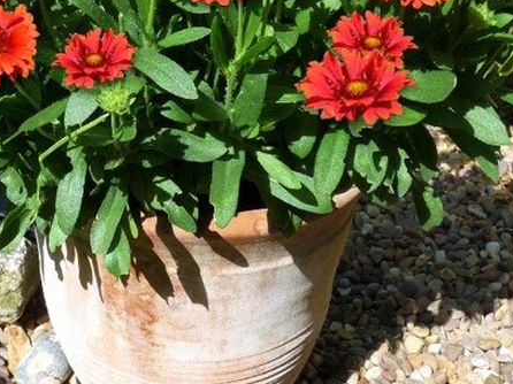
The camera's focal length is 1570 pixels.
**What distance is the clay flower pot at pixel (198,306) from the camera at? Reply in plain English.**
That's 1.53 m.

